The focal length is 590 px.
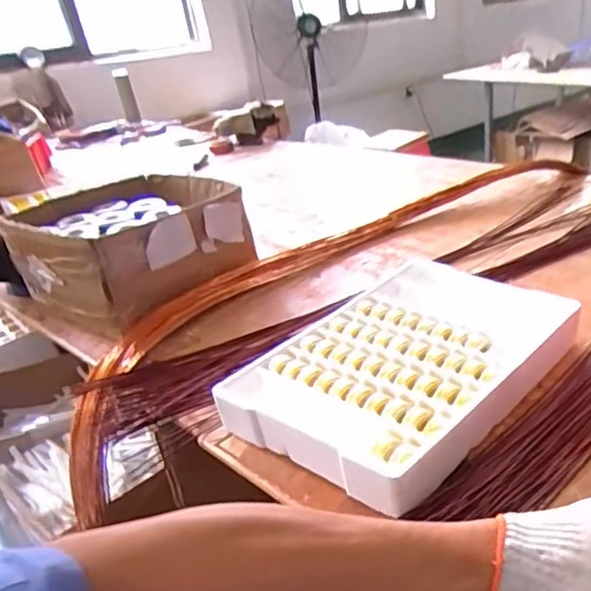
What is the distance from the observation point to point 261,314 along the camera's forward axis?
1056mm

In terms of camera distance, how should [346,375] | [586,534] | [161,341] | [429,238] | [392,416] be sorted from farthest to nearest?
[429,238]
[161,341]
[346,375]
[392,416]
[586,534]

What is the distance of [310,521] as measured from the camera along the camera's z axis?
33.9cm

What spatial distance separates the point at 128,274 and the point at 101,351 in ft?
0.43

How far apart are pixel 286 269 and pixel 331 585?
34.42 inches

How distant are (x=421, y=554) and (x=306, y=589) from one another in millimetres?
69

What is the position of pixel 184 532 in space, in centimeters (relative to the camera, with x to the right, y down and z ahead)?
(-6.2, 13.5, 33.7)

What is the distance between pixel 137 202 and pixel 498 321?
2.616ft

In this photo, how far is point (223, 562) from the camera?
0.33 metres

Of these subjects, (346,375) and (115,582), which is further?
(346,375)

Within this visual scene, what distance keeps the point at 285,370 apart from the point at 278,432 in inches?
3.93

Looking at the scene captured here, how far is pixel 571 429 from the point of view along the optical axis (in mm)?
632

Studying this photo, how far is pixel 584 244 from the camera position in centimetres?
108.5

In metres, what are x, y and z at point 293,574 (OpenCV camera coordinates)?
(-0.001, 0.160, 0.327)

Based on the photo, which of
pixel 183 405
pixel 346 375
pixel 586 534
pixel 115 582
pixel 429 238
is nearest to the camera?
pixel 586 534

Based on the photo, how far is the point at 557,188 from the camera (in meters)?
1.40

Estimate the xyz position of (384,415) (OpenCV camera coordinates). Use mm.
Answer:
(99, 132, 636)

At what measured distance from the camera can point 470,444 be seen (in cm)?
62.2

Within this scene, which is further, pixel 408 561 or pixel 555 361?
pixel 555 361

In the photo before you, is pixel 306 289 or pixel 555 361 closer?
pixel 555 361

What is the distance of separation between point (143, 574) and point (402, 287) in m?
0.64

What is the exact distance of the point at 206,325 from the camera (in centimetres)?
107.0

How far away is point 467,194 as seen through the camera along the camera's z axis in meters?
1.40
